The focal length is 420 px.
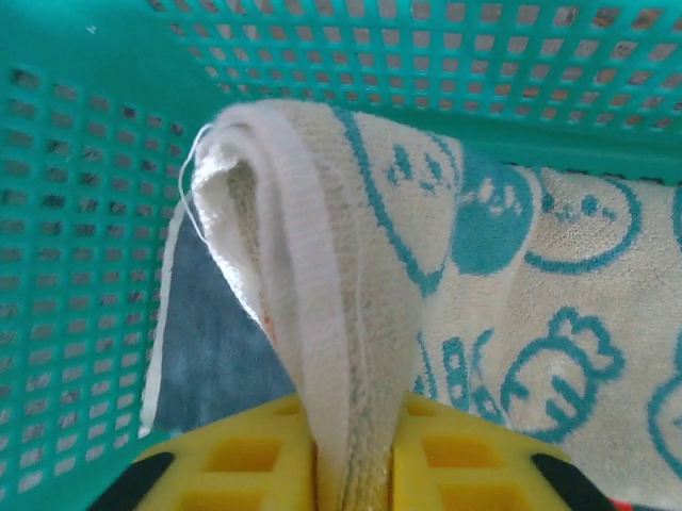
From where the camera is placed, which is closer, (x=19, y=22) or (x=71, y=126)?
(x=19, y=22)

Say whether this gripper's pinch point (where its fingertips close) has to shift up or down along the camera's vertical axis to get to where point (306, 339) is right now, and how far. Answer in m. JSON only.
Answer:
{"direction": "up", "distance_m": 0.022}

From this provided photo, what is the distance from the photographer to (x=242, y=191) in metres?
0.075

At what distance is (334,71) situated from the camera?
0.170 m

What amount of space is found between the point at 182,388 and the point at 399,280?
0.542 ft

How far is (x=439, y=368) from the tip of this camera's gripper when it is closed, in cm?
7.4

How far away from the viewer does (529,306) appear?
163mm

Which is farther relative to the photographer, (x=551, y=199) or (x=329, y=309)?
(x=551, y=199)

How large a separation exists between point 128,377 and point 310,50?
0.571 ft

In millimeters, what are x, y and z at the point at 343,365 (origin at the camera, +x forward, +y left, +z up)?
(64, 0, -17)

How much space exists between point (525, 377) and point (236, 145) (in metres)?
0.148

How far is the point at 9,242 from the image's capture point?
0.490 ft

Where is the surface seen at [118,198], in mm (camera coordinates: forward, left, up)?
(185, 101, 26)

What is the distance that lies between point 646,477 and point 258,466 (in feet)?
0.510

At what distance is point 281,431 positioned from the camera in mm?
71

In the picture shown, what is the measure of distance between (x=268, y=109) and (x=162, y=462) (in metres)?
0.058

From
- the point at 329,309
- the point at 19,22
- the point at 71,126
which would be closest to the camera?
the point at 329,309

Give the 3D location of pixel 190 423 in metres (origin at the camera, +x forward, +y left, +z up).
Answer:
(0.204, 0.077, -0.082)

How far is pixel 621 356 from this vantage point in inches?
6.15

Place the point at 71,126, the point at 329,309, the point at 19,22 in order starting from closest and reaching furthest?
1. the point at 329,309
2. the point at 19,22
3. the point at 71,126

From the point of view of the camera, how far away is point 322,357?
65 millimetres

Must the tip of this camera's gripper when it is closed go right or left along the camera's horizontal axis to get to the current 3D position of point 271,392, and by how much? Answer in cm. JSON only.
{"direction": "left", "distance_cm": 3.7}

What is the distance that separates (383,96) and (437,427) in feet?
0.485

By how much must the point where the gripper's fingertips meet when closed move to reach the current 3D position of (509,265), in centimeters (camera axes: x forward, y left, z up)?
(6.6, -6.1, 3.1)

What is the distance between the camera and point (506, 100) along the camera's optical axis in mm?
167

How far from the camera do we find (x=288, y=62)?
16.9 cm

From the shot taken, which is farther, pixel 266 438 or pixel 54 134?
pixel 54 134
